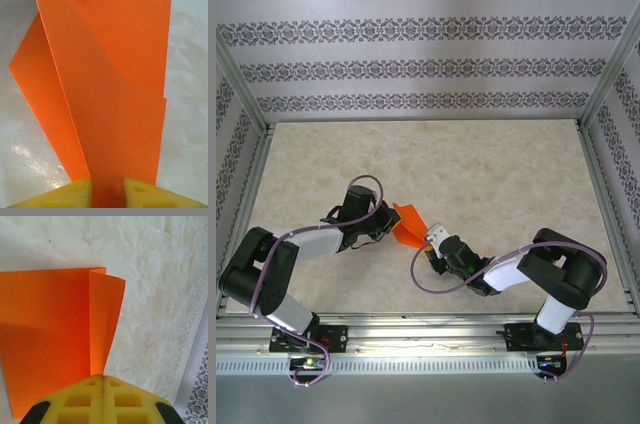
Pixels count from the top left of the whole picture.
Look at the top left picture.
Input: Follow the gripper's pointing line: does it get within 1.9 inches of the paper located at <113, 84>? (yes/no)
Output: Yes.
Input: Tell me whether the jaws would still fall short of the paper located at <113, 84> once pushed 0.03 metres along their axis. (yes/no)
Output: Yes.
